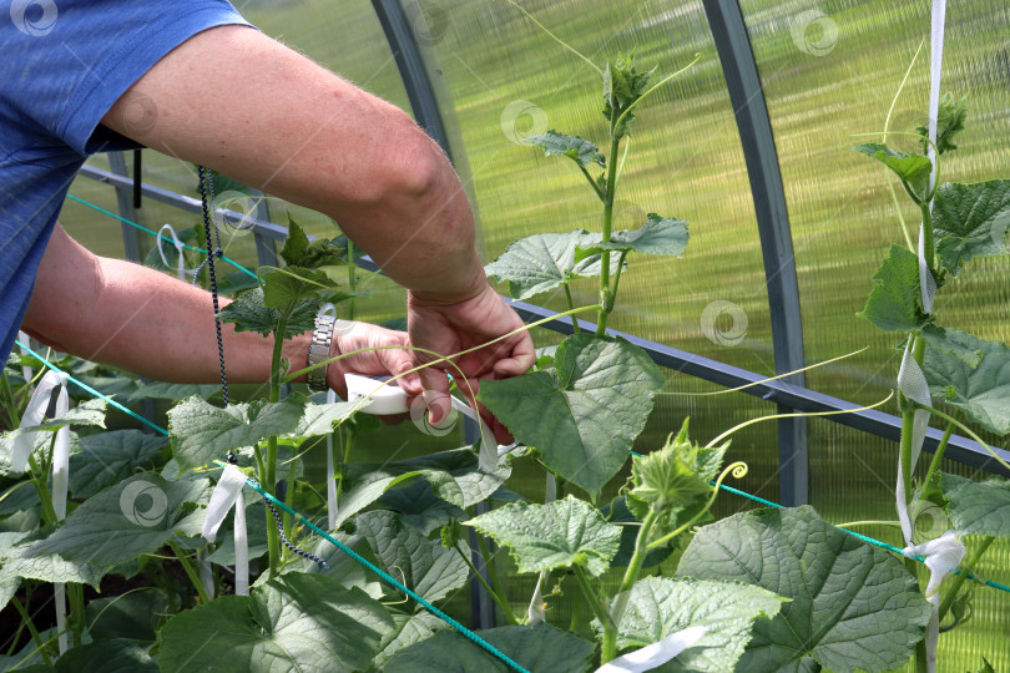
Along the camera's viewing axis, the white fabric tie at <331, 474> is 1112 millimetres out.
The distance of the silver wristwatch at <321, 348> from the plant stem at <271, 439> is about 192 millimetres.
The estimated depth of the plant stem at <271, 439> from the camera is 1019 millimetres.
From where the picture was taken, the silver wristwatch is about 1200 millimetres away.
